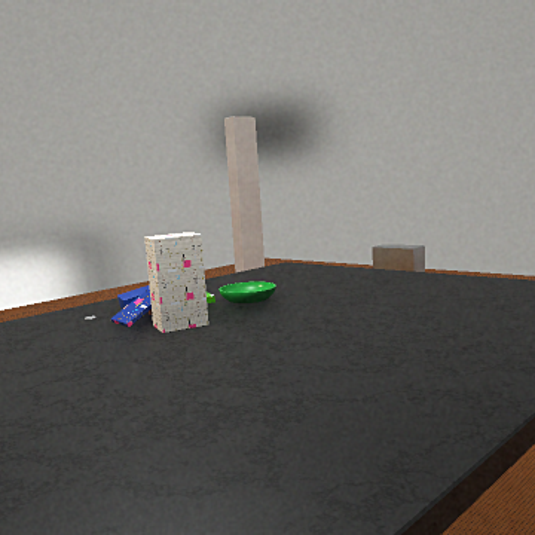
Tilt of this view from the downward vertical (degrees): 81°
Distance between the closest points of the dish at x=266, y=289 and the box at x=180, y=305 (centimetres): 10.6 cm
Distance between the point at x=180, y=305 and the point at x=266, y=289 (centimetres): 27.9 cm
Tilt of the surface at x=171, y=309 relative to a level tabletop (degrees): 90°
